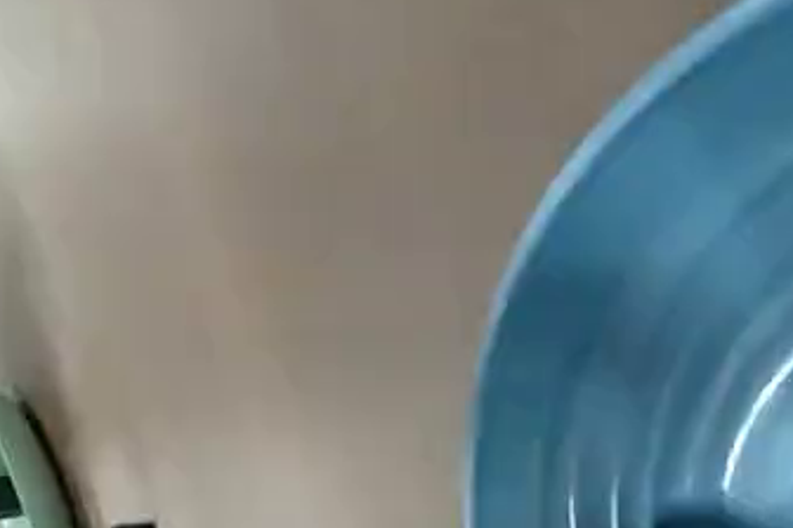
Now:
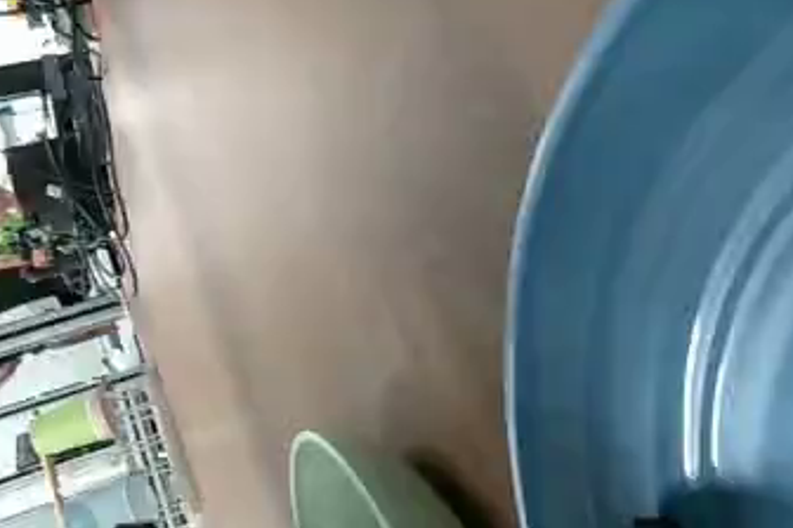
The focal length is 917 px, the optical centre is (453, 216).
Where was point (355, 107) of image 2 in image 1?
[26, 99]
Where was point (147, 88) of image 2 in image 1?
out of view
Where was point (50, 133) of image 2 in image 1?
out of view
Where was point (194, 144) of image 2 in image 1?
out of view
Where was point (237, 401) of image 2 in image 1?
out of view
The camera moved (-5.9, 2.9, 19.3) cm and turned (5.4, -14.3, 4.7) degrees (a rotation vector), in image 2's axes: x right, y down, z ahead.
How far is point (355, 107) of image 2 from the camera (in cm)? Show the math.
In image 1: (26, 99)
Lens distortion: small
Without the rotation = (26, 99) rotated by (-5.4, 14.3, -4.7) degrees = (278, 215)
Shift in y = 215 - 107 = 108 px
Pixels from centre = 215 - 216 = -1 px
Depth = (focal length * move down - pixels from centre * move ahead) / shift = (917 * 2.9 - (-1) * 19.3) / 108 = (2659.3 - (-19.3)) / 108 = 2678.6 / 108 = 24.8 cm
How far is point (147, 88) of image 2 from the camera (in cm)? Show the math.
In image 1: out of view, so can't triangulate
Depth ~ 60.4 cm
